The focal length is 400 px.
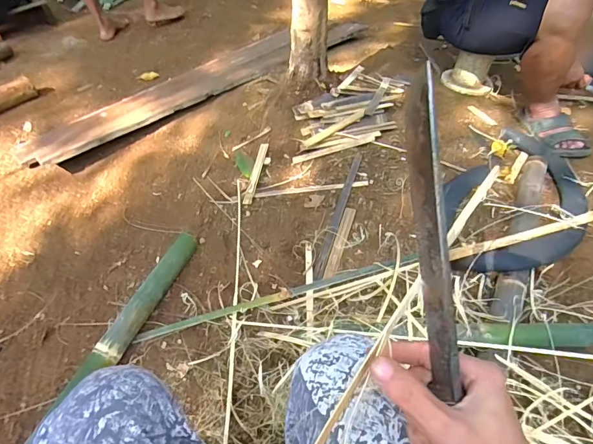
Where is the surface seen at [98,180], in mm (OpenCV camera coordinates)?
(-637, -132, 1302)

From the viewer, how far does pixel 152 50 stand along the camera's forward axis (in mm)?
1998

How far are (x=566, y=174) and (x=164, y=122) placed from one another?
1330 millimetres

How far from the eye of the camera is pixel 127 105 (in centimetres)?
155.9

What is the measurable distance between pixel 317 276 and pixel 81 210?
74.9cm

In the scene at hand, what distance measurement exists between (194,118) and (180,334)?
84.1 cm

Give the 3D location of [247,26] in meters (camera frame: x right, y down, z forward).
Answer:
(-0.261, -1.050, 2.167)

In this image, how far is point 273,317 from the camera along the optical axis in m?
0.929

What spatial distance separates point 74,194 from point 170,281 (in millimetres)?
550

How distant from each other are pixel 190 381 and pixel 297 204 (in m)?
0.526

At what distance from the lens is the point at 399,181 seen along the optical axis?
115.6 cm

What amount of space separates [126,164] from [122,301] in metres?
0.528

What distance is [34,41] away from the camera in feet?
6.897

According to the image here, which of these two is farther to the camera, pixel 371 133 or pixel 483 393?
pixel 371 133

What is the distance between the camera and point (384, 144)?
122.9cm

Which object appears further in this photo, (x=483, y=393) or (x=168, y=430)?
(x=168, y=430)

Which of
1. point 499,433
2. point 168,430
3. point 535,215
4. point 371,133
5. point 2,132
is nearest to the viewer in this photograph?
point 499,433

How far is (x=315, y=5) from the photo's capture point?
3.852ft

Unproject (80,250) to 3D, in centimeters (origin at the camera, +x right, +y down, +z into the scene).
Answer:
(-58.6, 7.6, 109.7)

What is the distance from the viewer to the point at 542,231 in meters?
0.972

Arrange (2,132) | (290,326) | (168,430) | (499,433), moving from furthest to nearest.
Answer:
(2,132)
(290,326)
(168,430)
(499,433)

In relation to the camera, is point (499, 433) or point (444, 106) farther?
point (444, 106)

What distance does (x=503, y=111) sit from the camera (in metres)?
1.514
